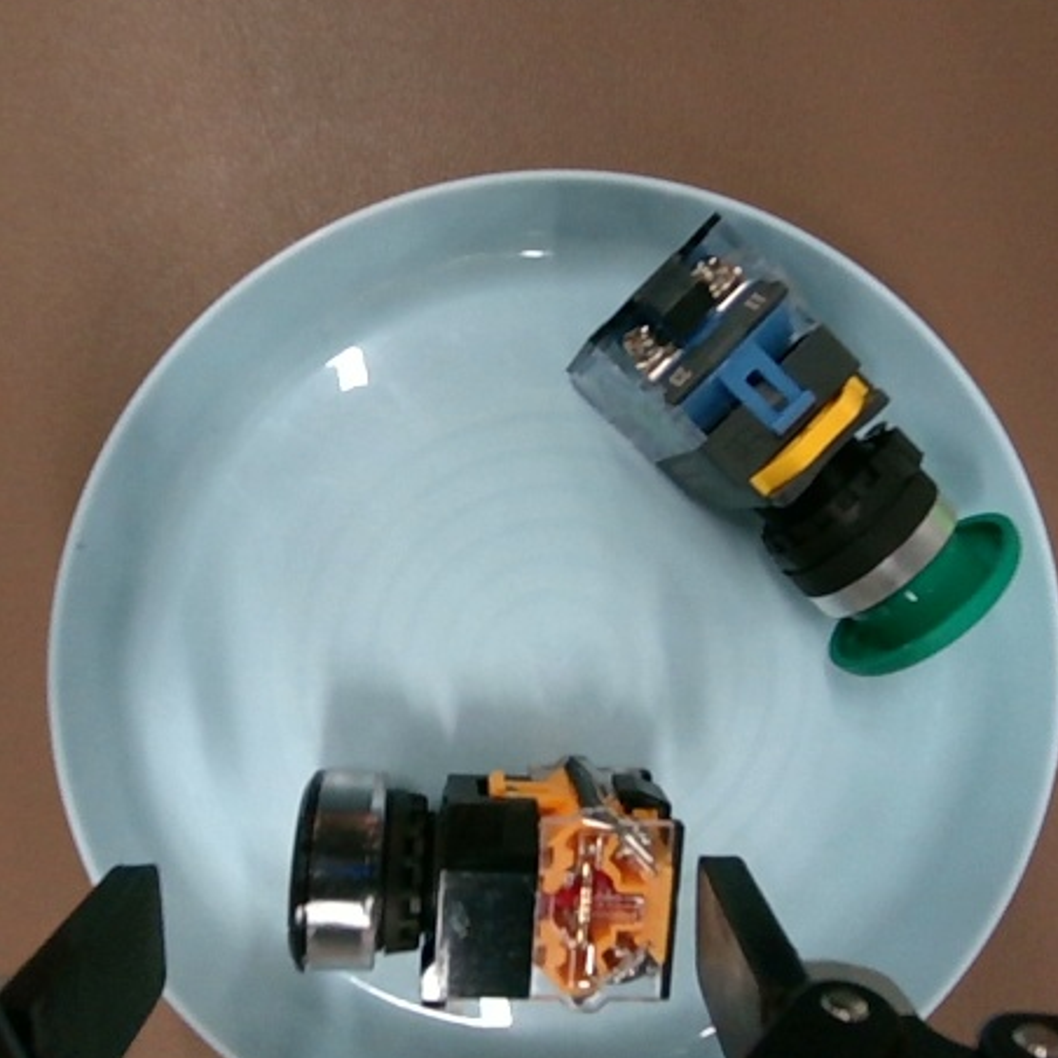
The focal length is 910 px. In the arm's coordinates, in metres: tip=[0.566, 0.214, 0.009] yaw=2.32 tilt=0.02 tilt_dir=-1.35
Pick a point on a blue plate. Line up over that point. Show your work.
Blue plate: at (204, 548)
Going straight down, the gripper lands at: (434, 879)
Error right in the picture ≈ -0.045 m
Error up in the picture ≈ 0.059 m
Picture right, in the arm's axes = (cos(yaw), sin(yaw)) = (cos(2.32), sin(2.32)) = (-0.681, 0.732)
Picture up, in the arm's axes = (-sin(yaw), cos(yaw)) = (-0.732, -0.681)
Move = error right * picture right + error up * picture up = -0.045 * (-0.681, 0.732) + 0.059 * (-0.732, -0.681) = (-0.013, -0.073) m
Goal = tip + move = (0.566, 0.214) + (-0.013, -0.073) = (0.553, 0.141) m
Length of the move = sqrt((-0.013)^2 + (-0.073)^2) = 0.074 m
Lined up to begin with (within 0.02 m)? 0.074 >= 0.02, so no
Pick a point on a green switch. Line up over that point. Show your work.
Green switch: at (787, 469)
Going straight down, the gripper lands at: (434, 879)
Error right in the picture ≈ 0.059 m
Error up in the picture ≈ 0.074 m
Picture right, in the arm's axes = (cos(yaw), sin(yaw)) = (cos(2.32), sin(2.32)) = (-0.681, 0.732)
Picture up, in the arm's axes = (-sin(yaw), cos(yaw)) = (-0.732, -0.681)
Move = error right * picture right + error up * picture up = 0.059 * (-0.681, 0.732) + 0.074 * (-0.732, -0.681) = (-0.094, -0.007) m
Goal = tip + move = (0.566, 0.214) + (-0.094, -0.007) = (0.472, 0.207) m
Length of the move = sqrt((-0.094)^2 + (-0.007)^2) = 0.094 m
Lined up to begin with (within 0.02 m)? 0.094 >= 0.02, so no
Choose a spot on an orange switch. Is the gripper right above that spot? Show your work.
Orange switch: at (499, 881)
Going straight down, the gripper lands at: (434, 879)
Error right in the picture ≈ 0.012 m
Error up in the picture ≈ 0.007 m
Picture right, in the arm's axes = (cos(yaw), sin(yaw)) = (cos(2.32), sin(2.32)) = (-0.681, 0.732)
Picture up, in the arm's axes = (-sin(yaw), cos(yaw)) = (-0.732, -0.681)
Move = error right * picture right + error up * picture up = 0.012 * (-0.681, 0.732) + 0.007 * (-0.732, -0.681) = (-0.013, 0.004) m
Goal = tip + move = (0.566, 0.214) + (-0.013, 0.004) = (0.553, 0.218) m
Length of the move = sqrt((-0.013)^2 + 0.004^2) = 0.014 m
Lined up (within 0.02 m)? 0.014 < 0.02, so yes
